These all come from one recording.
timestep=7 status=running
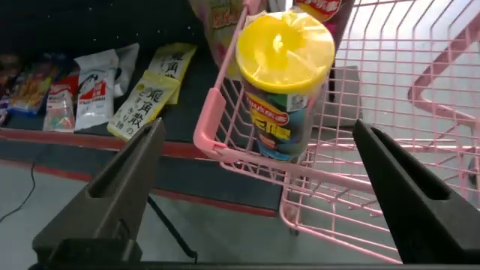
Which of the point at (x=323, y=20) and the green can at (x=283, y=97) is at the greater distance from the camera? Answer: point at (x=323, y=20)
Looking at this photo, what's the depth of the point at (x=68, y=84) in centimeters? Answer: 70.6
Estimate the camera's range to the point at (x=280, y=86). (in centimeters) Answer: 16.3
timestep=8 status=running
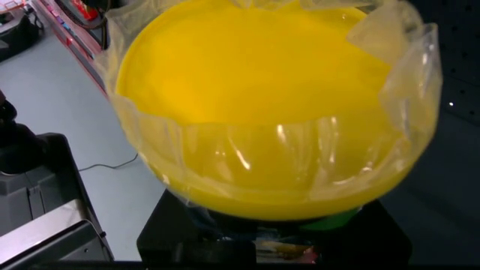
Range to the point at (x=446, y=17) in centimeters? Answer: 29.7
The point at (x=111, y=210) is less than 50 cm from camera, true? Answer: No.
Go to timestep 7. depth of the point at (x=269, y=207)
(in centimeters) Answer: 81.1
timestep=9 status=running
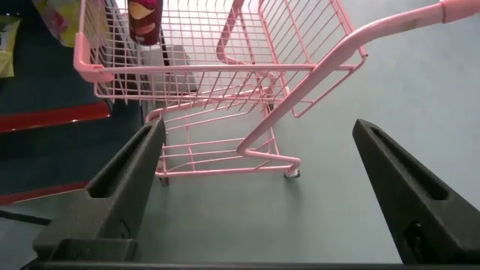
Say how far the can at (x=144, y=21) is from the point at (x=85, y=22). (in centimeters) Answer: 11.4
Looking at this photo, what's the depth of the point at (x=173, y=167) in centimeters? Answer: 104.2
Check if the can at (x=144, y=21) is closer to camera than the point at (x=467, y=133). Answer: Yes.
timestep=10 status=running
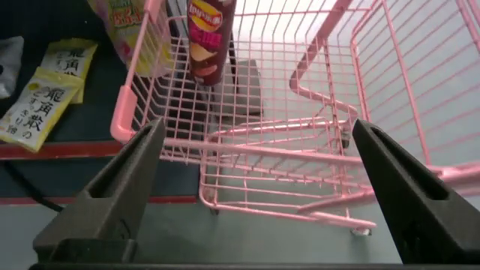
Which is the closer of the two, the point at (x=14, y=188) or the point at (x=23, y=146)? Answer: point at (x=23, y=146)
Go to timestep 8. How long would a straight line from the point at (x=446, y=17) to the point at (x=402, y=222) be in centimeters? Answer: 25.1
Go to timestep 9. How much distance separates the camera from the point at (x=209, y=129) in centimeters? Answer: 116.8
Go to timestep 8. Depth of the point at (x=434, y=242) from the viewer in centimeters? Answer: 25.3
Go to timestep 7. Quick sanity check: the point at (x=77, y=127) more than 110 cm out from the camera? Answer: No.
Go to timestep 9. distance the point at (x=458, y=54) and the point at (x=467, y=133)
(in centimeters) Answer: 60.0
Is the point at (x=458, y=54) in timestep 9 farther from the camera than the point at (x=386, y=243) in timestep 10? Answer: Yes.
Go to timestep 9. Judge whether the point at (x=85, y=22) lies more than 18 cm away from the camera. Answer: Yes.
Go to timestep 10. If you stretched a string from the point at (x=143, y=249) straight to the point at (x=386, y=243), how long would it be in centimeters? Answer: 92.1
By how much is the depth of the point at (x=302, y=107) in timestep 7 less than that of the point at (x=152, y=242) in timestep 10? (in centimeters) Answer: 74.9
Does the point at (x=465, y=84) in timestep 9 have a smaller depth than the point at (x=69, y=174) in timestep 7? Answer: No.
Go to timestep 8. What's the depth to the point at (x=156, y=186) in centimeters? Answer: 134.7
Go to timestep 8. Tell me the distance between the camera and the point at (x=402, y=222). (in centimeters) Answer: 26.6
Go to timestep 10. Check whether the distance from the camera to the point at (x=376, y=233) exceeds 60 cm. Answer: Yes.
